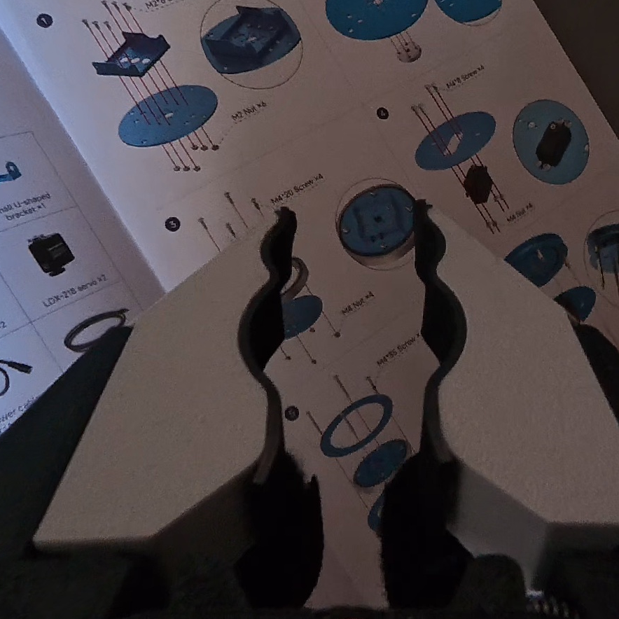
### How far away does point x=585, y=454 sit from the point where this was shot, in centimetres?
around 7.1 centimetres

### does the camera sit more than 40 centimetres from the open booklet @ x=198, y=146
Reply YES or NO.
NO

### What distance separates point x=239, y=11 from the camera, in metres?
around 0.217 metres

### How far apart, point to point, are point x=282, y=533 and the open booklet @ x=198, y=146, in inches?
around 5.5 inches

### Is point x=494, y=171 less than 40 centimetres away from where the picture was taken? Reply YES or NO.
YES

